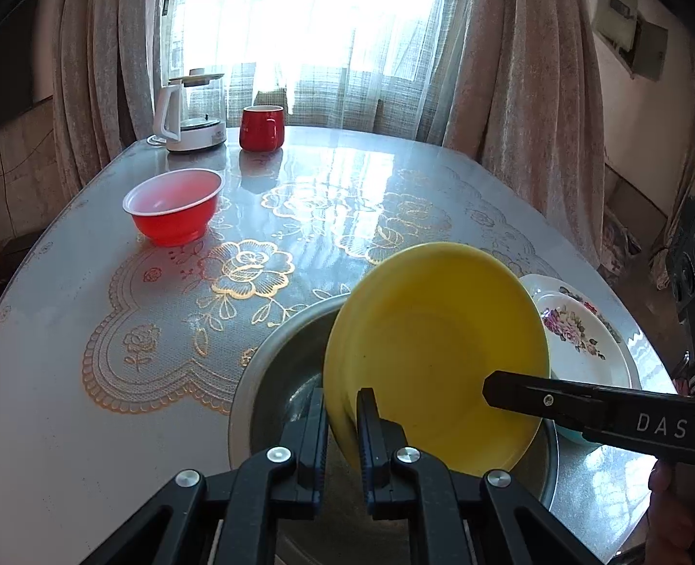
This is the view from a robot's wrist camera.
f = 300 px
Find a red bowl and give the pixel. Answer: (174,212)
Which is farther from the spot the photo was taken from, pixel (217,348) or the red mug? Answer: Given pixel (217,348) and the red mug, the farther one from the lens is the red mug.
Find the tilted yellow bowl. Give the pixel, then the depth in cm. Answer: (435,353), 14.8 cm
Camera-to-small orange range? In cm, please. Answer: I can't find the small orange in this picture.
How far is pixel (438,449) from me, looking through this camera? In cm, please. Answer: From the viewpoint of this photo, pixel (438,449) is 13.0 cm away.
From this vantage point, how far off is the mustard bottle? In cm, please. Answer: I can't find the mustard bottle in this picture.
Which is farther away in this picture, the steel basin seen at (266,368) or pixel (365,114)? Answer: For the steel basin seen at (266,368) versus pixel (365,114), the deeper object is pixel (365,114).
